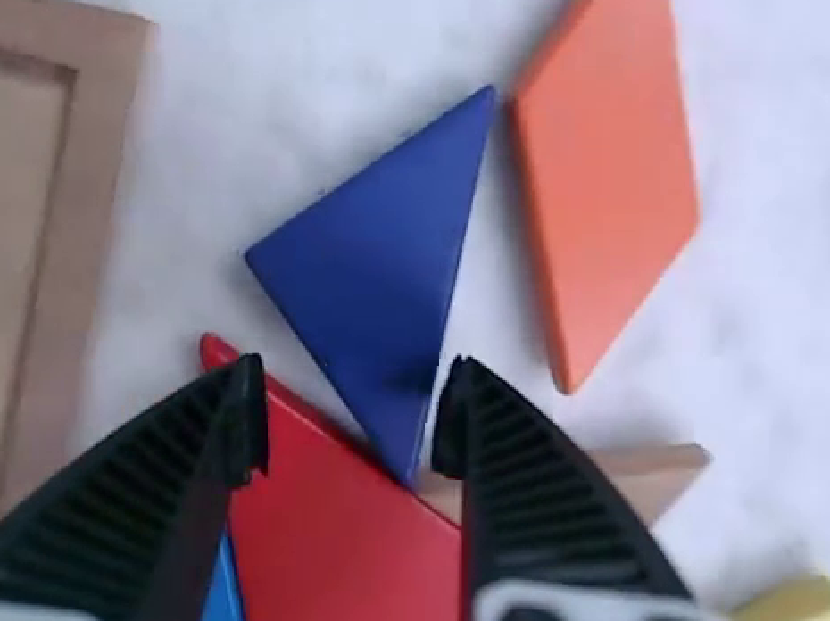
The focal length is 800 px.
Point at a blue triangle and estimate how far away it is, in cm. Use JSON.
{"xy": [357, 273], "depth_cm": 12.5}
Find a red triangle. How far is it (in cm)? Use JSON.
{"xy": [345, 559], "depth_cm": 13.6}
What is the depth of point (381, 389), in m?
0.128
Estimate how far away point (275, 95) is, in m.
0.129
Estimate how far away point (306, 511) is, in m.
0.135
